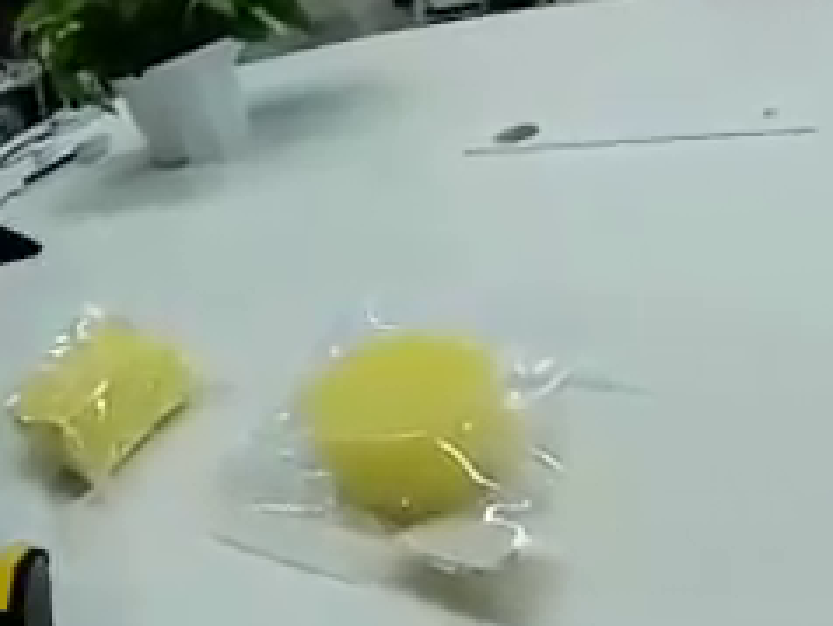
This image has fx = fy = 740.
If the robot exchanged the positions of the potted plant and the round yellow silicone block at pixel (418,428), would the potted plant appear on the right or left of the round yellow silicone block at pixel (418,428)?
right
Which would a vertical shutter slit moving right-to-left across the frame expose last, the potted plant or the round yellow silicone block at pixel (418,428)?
the potted plant
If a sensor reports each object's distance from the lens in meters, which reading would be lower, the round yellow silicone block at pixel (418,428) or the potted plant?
the round yellow silicone block
